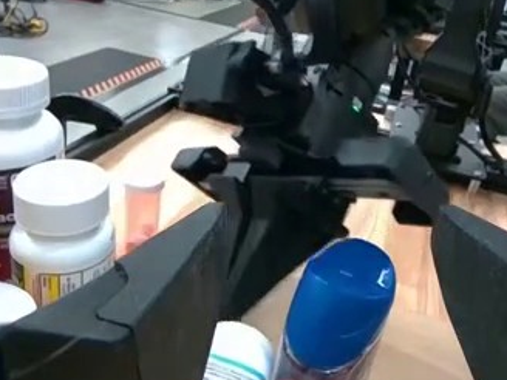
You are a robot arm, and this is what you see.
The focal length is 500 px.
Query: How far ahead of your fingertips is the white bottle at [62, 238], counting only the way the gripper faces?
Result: 4.2 inches
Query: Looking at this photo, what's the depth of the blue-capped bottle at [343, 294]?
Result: 7.9 inches
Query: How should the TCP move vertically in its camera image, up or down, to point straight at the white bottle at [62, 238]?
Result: down
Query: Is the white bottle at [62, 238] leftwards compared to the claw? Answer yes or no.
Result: yes
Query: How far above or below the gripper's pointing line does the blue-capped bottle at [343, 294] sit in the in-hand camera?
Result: 2.8 inches down
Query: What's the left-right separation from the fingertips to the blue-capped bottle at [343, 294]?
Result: 0.4 inches right
